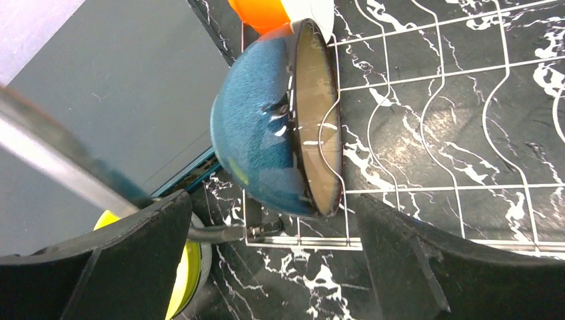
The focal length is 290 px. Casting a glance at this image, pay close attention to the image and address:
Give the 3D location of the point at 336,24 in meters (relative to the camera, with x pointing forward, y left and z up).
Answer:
(0.292, -0.060, 0.141)

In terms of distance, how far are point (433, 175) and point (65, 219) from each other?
0.395m

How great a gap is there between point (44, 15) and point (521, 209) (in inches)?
23.69

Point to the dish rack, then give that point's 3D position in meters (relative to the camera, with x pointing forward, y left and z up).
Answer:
[426, 80], at (0.254, -0.133, 0.073)

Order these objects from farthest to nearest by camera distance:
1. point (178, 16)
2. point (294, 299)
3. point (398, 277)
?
point (178, 16) > point (294, 299) > point (398, 277)

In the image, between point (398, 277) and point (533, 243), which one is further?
point (533, 243)

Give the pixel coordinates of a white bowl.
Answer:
(314, 11)

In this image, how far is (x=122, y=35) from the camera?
339mm

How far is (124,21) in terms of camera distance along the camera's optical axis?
34.1cm

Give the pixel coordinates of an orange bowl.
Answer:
(260,11)

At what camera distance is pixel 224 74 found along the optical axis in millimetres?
280

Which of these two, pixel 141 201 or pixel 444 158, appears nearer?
pixel 141 201

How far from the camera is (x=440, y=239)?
0.280 ft

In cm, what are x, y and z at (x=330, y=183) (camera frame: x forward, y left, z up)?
(21.0, -3.9, -1.5)

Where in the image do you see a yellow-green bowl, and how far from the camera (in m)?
(187,273), 0.229 m

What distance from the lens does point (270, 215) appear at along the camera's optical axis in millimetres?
288

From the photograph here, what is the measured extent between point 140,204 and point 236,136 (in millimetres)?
55

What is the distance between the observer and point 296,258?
0.274 meters

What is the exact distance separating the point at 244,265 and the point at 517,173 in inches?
9.85

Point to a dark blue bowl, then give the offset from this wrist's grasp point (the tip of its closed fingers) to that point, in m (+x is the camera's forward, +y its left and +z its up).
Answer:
(260, 133), offset (-0.012, 0.006, 0.032)

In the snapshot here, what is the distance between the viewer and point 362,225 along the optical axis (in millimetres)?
139

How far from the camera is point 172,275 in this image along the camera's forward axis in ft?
0.401
